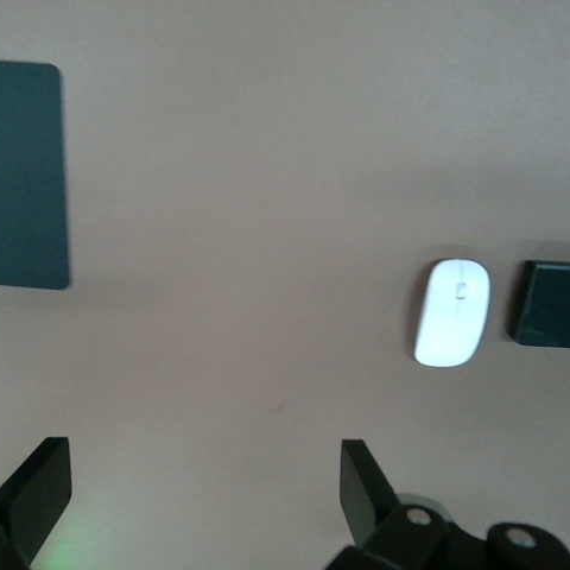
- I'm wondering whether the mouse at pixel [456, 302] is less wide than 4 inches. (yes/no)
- Yes.
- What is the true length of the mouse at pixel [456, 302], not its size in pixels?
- Around 4.4 inches.
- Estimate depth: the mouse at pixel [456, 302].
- Around 17.0 inches.
